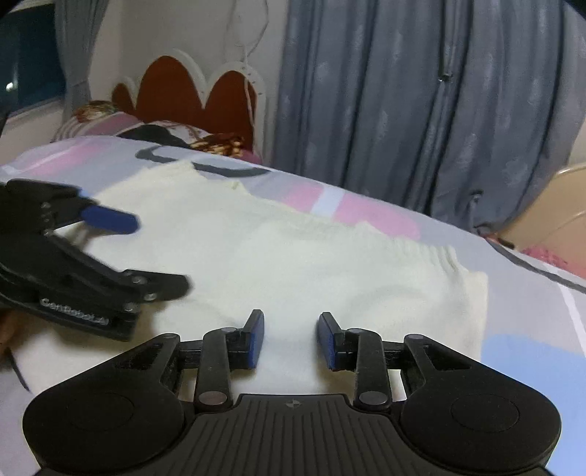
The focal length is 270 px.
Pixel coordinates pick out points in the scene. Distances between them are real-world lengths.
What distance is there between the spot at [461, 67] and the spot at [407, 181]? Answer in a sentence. Going straight from the spot at [461, 67] to the spot at [407, 181] covers 56.0 centimetres.
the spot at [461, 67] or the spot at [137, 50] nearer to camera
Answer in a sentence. Comparing how far the spot at [461, 67] and the spot at [137, 50] are from the camera, the nearer is the spot at [461, 67].
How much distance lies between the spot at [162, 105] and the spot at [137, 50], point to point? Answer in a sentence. Measured point to point, the spot at [162, 105] and the spot at [137, 50] are 55.0 centimetres apart.
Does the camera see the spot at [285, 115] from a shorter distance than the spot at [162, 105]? Yes
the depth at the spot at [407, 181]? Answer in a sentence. The range from the camera to the spot at [407, 181] is 106.5 centimetres.
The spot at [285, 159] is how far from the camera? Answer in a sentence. Measured from the camera, the spot at [285, 159] is 120.3 centimetres away.
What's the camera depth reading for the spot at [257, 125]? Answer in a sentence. The spot at [257, 125] is at a depth of 118.5 centimetres.
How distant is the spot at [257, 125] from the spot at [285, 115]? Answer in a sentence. The estimated distance from the spot at [257, 125] to the spot at [285, 115] is 17.6 centimetres.
